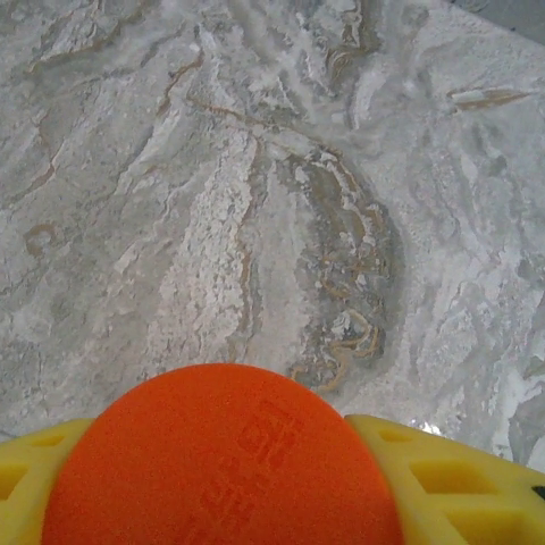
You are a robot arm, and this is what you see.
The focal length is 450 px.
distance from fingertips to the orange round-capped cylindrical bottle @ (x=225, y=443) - 2.5 cm
